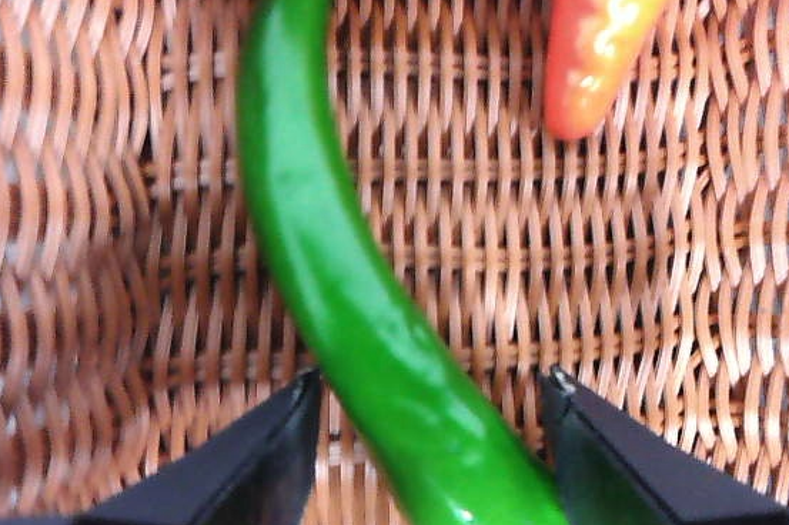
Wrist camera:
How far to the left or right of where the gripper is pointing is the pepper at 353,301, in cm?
left: 1.5
